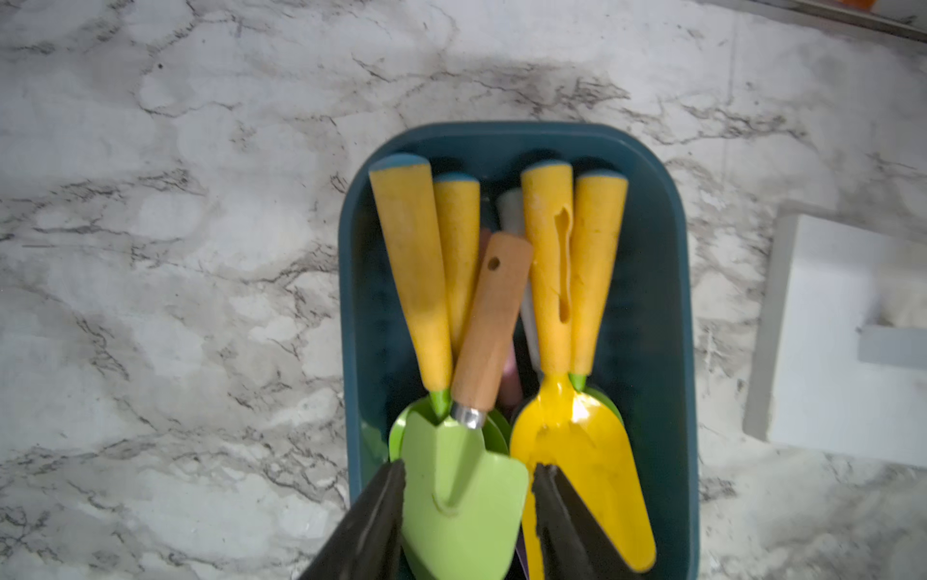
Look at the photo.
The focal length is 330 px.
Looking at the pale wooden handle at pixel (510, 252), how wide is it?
Around 2.2 cm
